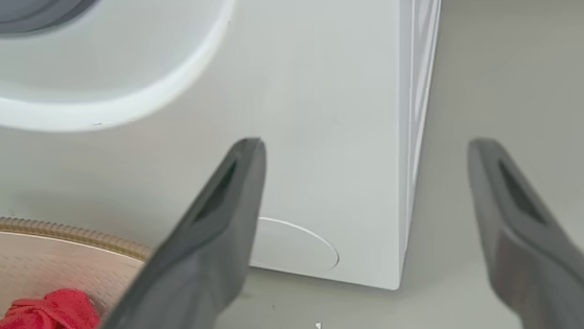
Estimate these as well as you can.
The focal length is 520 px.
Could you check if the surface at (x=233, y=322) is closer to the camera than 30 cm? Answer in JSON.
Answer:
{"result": false}
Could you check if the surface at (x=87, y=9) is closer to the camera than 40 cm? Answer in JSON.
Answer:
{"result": true}
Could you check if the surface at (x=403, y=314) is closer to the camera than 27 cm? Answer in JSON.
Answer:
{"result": false}
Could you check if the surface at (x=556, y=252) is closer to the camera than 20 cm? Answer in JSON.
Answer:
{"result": true}
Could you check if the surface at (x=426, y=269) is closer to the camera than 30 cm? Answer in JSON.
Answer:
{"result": false}
